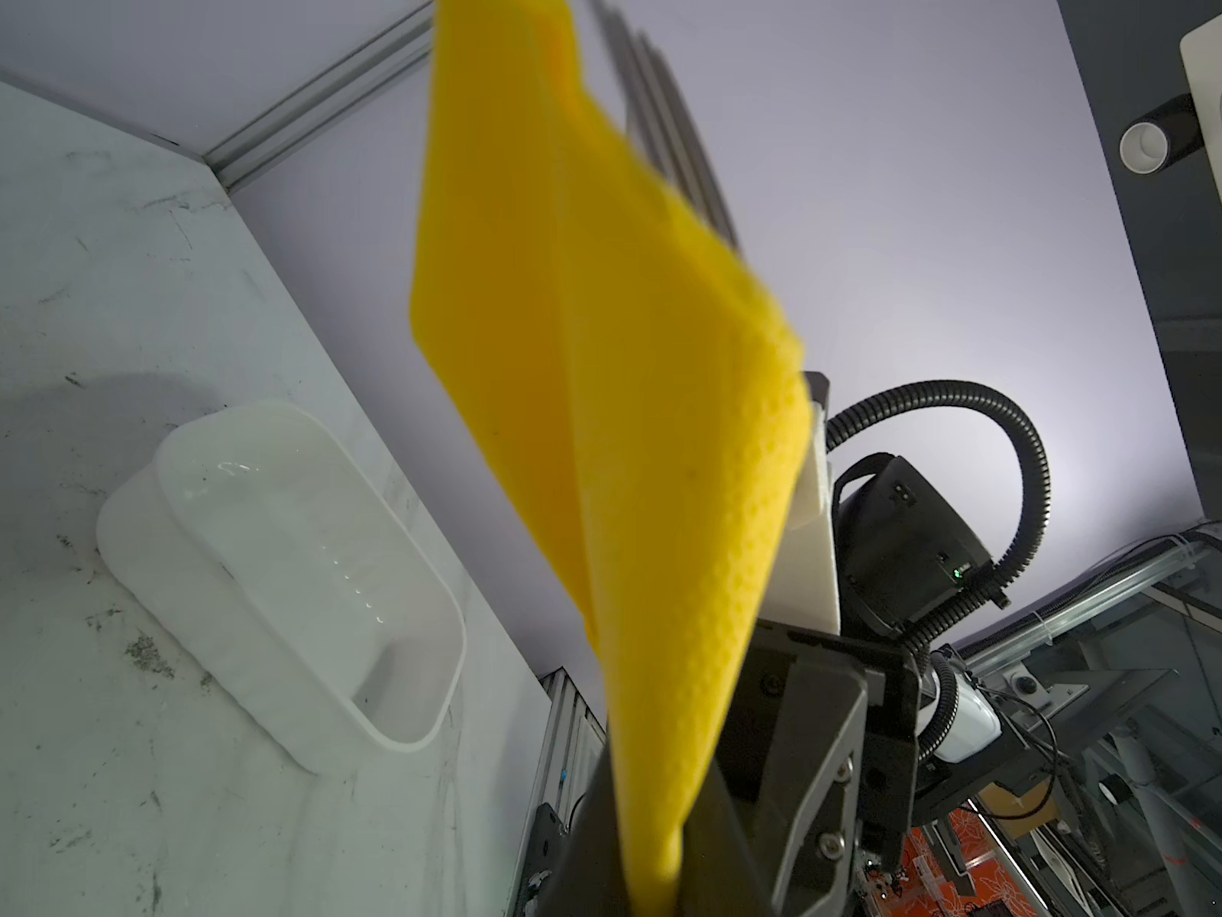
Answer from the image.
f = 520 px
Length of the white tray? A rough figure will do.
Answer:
241mm.
